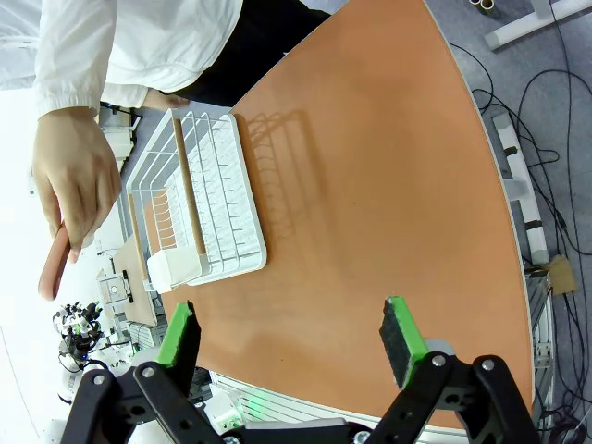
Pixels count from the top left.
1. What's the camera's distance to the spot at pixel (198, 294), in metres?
Roughly 0.904 metres from the viewpoint.
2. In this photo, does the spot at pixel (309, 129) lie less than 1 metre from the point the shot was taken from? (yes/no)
yes
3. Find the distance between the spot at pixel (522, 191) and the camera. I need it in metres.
Looks like 0.930 metres.
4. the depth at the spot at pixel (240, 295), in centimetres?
It's roughly 71.8 centimetres from the lens.
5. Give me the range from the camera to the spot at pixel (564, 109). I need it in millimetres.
821 millimetres from the camera.
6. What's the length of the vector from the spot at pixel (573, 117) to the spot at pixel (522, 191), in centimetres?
It's about 34.4 centimetres.
